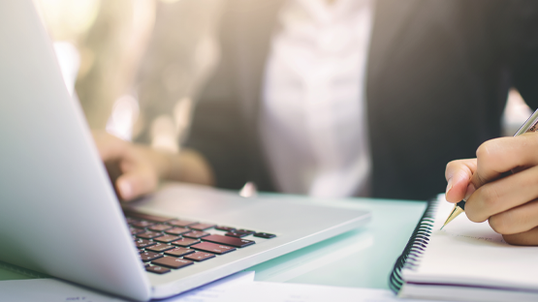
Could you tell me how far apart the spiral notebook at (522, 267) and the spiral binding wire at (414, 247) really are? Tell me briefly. About 6.3cm apart.
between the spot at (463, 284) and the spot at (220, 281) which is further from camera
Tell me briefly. the spot at (220, 281)
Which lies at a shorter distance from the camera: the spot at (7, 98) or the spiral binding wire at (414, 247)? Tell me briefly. It looks like the spot at (7, 98) is nearer.
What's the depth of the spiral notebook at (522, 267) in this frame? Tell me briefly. Roughly 28.0cm from the viewpoint.
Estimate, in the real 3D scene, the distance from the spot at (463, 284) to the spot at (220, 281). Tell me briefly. It comes to 14.3cm.
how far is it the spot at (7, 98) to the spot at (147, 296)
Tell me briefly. About 12.6cm apart.
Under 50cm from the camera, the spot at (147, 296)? yes
